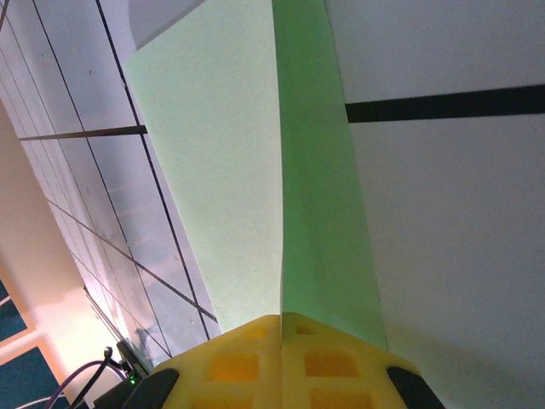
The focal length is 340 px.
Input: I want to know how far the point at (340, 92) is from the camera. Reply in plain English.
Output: 6.9cm or so.
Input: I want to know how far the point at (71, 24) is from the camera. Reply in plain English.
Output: 16.7cm or so.
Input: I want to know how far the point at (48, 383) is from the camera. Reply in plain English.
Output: 67.4cm or so.
